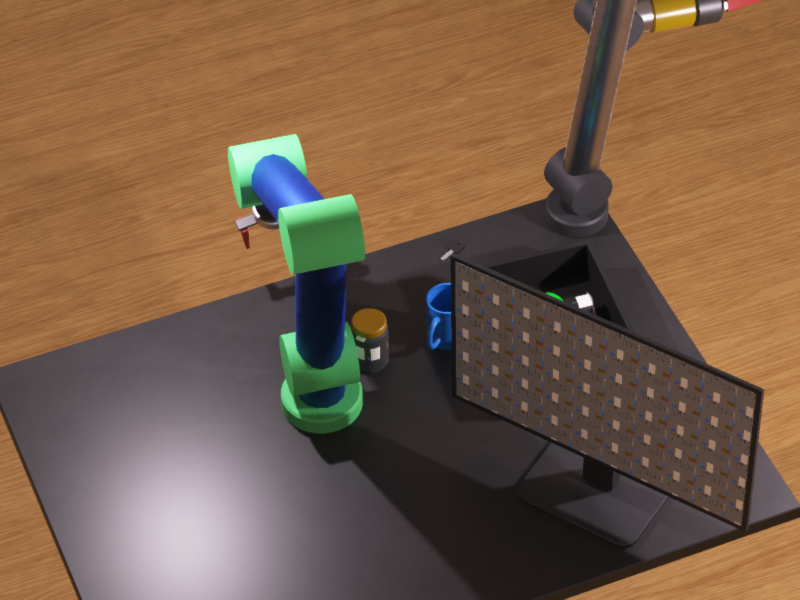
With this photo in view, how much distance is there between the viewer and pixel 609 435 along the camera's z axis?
14.534 feet

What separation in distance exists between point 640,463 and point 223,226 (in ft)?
6.519

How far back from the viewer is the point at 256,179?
4.518m

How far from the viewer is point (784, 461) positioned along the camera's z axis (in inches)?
225.14

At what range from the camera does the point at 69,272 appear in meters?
6.125

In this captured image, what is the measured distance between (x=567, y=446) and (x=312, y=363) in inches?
17.19

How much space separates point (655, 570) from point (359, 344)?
3.689ft

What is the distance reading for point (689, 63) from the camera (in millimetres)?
6547

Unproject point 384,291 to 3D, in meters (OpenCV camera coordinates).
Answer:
(-0.027, -0.015, 4.869)

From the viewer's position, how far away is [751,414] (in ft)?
13.771

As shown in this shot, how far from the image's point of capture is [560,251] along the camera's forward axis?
4826mm

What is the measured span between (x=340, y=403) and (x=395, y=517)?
0.777 ft

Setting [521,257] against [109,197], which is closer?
[521,257]

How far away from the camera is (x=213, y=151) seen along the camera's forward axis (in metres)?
6.377

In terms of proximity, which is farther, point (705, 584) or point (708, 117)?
point (708, 117)

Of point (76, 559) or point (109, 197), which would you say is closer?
point (76, 559)

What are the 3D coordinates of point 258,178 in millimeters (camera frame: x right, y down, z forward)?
(-229, -197, 4512)
